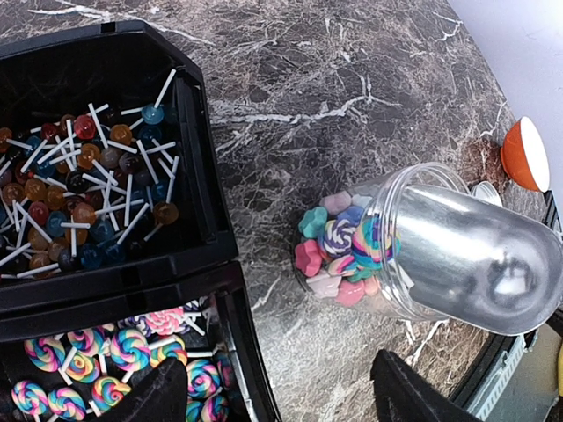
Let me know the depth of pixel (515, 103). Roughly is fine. ~43 cm
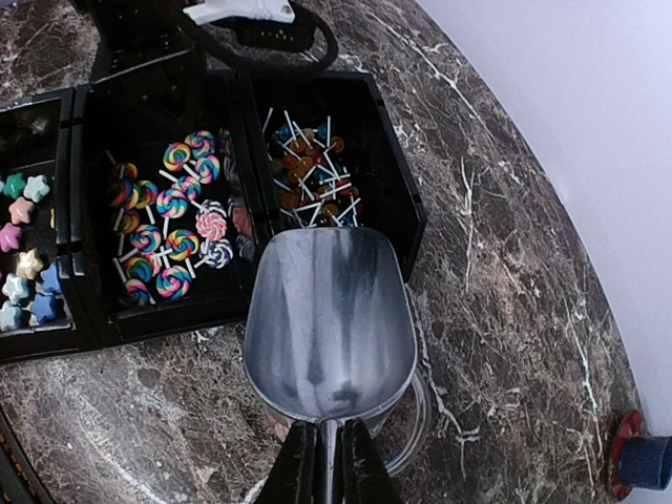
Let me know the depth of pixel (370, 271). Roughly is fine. ~13 cm
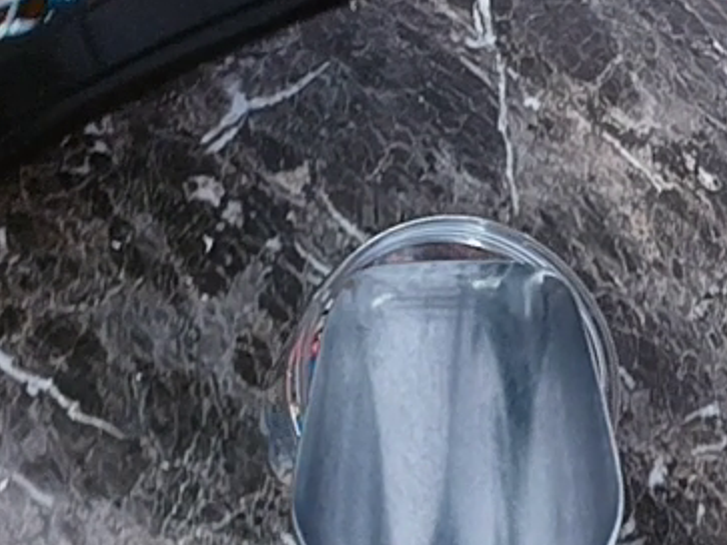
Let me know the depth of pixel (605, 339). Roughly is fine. ~28 cm
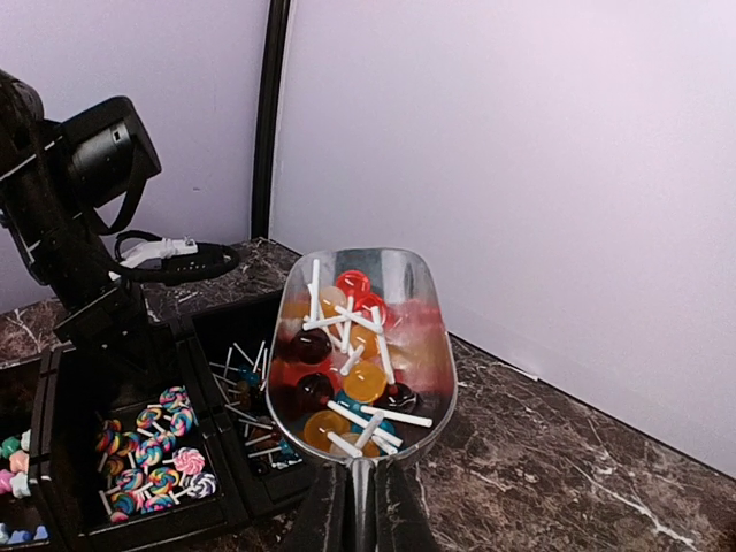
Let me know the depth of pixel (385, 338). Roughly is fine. ~15 cm
